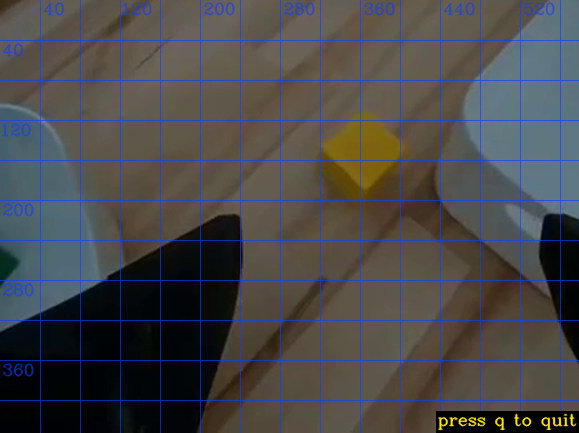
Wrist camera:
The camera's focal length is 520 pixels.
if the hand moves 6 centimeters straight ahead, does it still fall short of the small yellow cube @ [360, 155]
yes
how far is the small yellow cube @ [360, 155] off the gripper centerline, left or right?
0.5 centimeters left to line up with the small yellow cube @ [360, 155].
